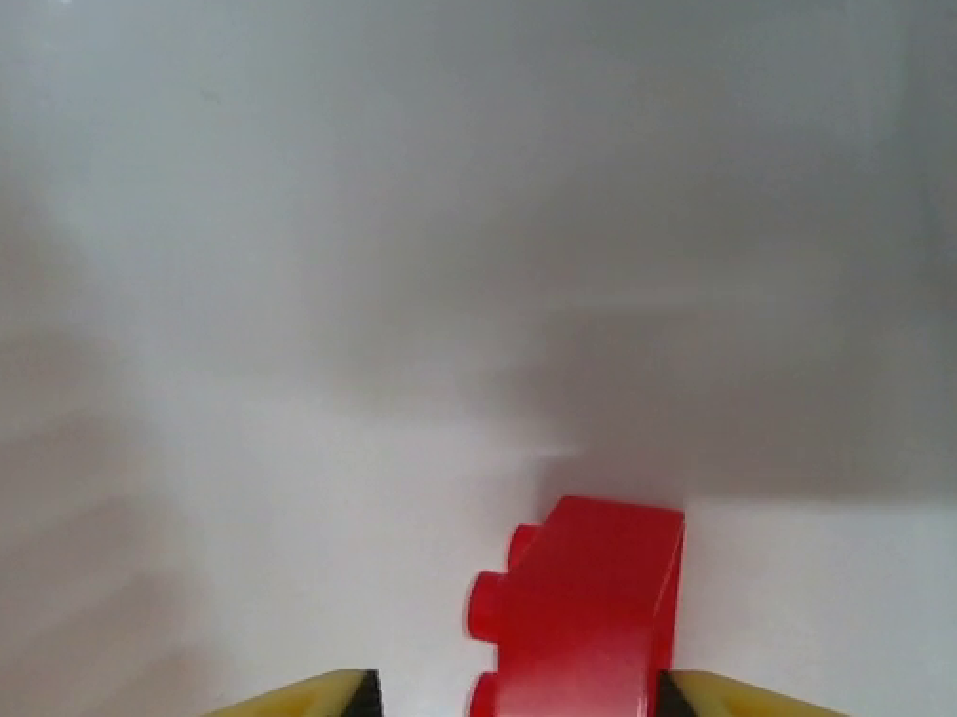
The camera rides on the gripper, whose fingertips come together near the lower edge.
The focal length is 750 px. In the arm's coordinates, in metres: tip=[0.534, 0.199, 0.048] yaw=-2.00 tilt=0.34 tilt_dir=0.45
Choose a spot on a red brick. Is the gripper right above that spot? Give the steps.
Red brick: at (583, 683)
Going straight down, the gripper lands at: (520, 707)
Gap right in the picture ≈ 0.009 m
Gap up in the picture ≈ 0.007 m
Picture right, in the arm's axes = (cos(yaw), sin(yaw)) = (cos(-2.00), sin(-2.00)) = (-0.416, -0.909)
Picture up, in the arm's axes = (-sin(yaw), cos(yaw)) = (0.909, -0.416)
Move = gap right × picture right + gap up × picture up = 0.009 × (-0.416, -0.909) + 0.007 × (0.909, -0.416) = (0.003, -0.011) m
New position = tip + move = (0.534, 0.199) + (0.003, -0.011) = (0.537, 0.188) m
Distance to move = √(0.003² + (-0.011)²) = 0.011 m
Lined up (within 0.02 m)? 0.011 < 0.02, so yes
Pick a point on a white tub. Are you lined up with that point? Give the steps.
White tub: at (288, 246)
Going straight down, the gripper lands at: (520, 707)
Gap right in the picture ≈ -0.044 m
Gap up in the picture ≈ 0.057 m
Picture right, in the arm's axes = (cos(yaw), sin(yaw)) = (cos(-2.00), sin(-2.00)) = (-0.416, -0.909)
Picture up, in the arm's axes = (-sin(yaw), cos(yaw)) = (0.909, -0.416)
Move = gap right × picture right + gap up × picture up = -0.044 × (-0.416, -0.909) + 0.057 × (0.909, -0.416) = (0.070, 0.016) m
New position = tip + move = (0.534, 0.199) + (0.070, 0.016) = (0.604, 0.215) m
Distance to move = √(0.070² + 0.016²) = 0.072 m
Lined up (within 0.02 m)? 0.072 ≥ 0.02, so no
